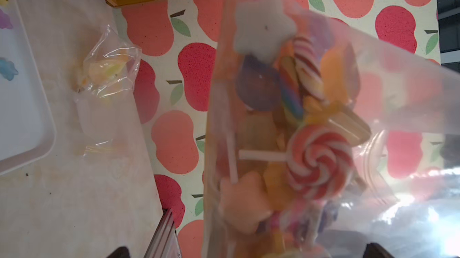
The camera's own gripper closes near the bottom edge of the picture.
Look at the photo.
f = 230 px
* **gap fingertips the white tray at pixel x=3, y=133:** 29 cm
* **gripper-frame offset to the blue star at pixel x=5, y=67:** left 26 cm, up 3 cm, forward 19 cm
